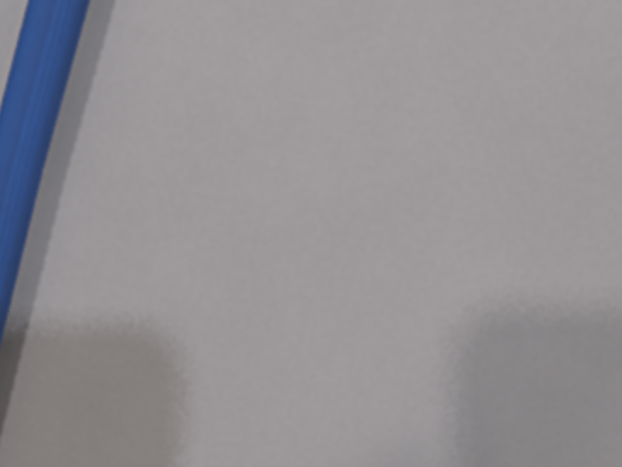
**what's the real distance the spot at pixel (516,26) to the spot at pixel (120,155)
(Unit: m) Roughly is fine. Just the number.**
0.04

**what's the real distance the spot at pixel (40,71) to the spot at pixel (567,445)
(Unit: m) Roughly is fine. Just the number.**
0.07

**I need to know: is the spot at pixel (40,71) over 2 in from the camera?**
Yes.

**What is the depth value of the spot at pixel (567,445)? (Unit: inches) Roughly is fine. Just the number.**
4

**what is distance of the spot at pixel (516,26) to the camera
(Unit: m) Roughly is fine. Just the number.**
0.09

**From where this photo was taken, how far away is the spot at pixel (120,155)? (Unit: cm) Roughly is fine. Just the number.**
9

